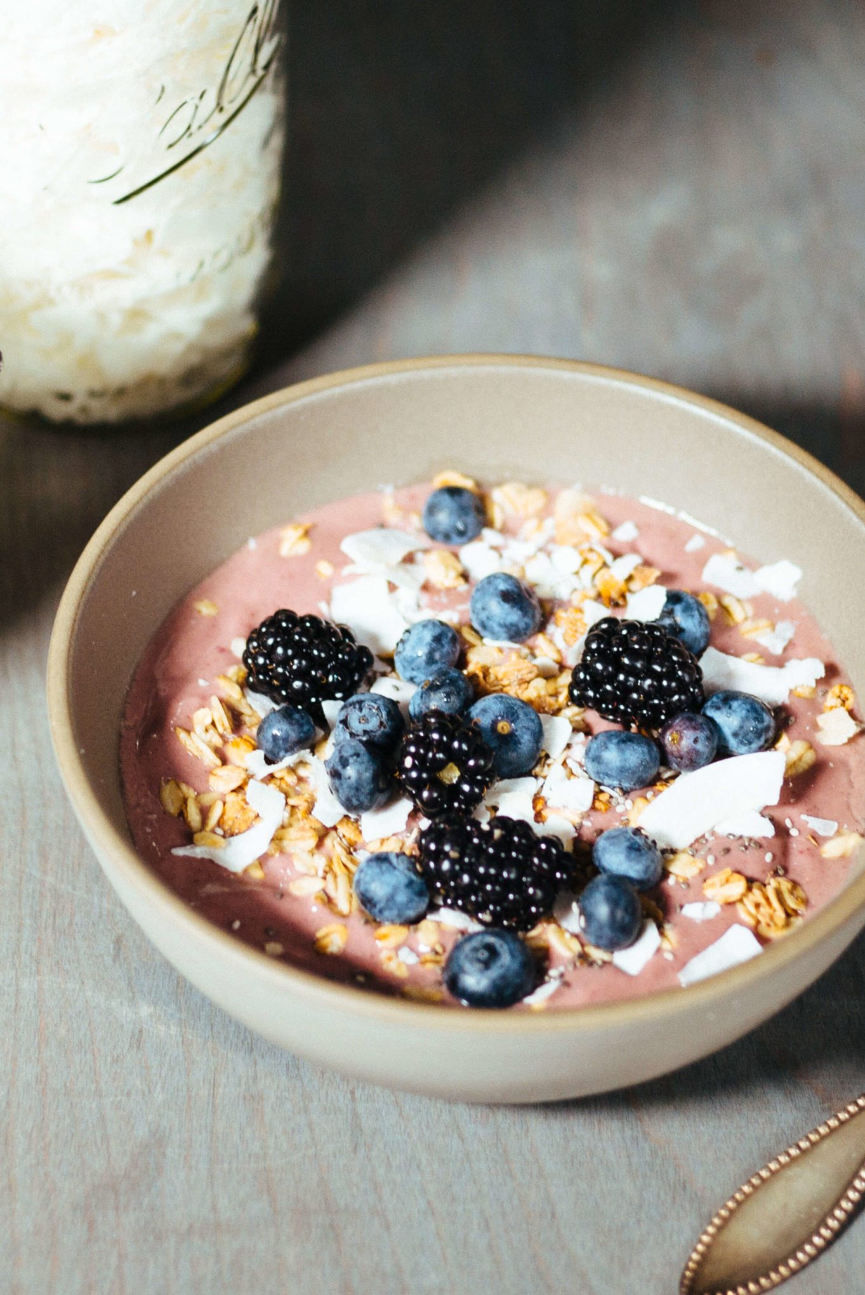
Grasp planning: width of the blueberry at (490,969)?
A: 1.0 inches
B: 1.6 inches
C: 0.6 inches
C
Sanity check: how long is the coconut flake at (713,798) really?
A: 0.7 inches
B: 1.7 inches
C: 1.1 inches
C
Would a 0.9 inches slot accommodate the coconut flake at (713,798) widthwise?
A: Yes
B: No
A
